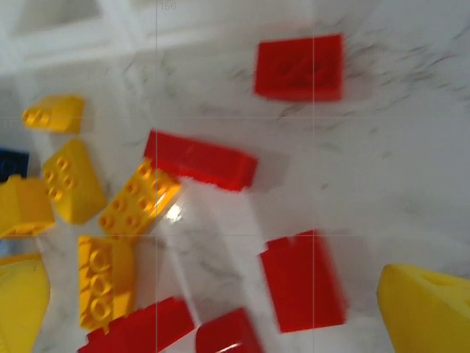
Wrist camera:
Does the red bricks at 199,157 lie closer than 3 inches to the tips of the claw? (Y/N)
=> N
